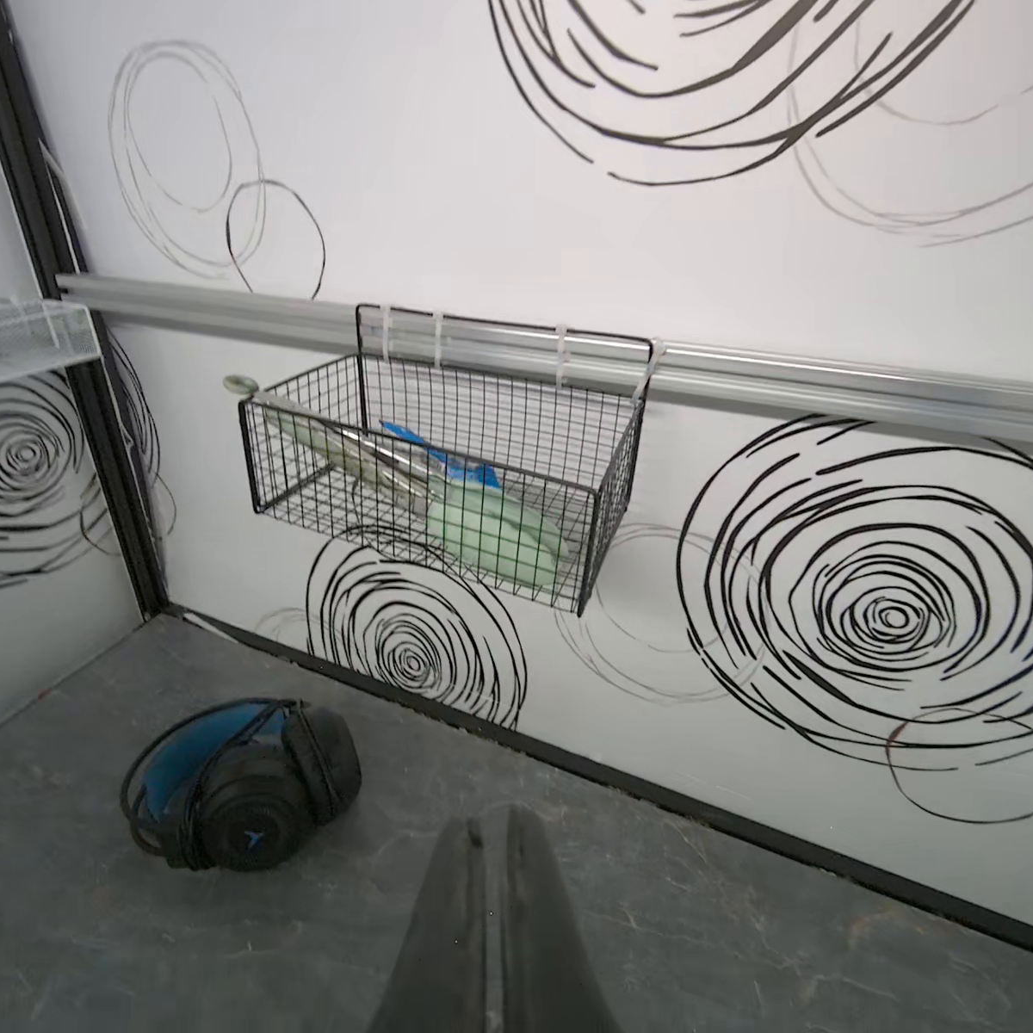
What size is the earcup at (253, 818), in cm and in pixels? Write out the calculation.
Actual size ≈ 9.9 cm
Edges: (224, 755), (275, 864)
Size in the image = √((275 - 224)² + (864 - 755)²) = 120 px
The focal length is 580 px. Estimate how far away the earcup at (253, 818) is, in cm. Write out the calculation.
Distance = focal length · actual size / size in the image = 580 · 9.9 / 120 = 47.9 cm
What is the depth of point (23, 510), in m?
0.700
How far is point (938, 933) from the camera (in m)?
0.492
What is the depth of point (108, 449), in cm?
75.0
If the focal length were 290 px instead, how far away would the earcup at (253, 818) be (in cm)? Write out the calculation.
Distance = focal length · actual size / size in the image = 290 · 9.9 / 120 = 23.9 cm
